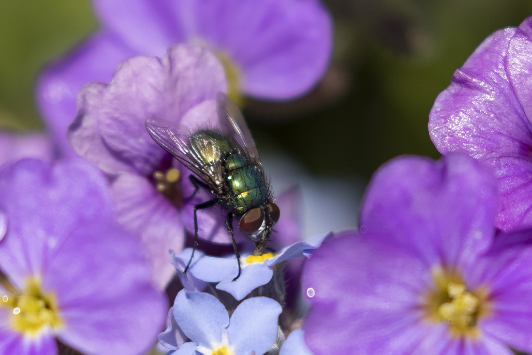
### What's the distance from my viewpoint to the pale purple flower seen at (x=136, y=148)?
Roughly 50 mm

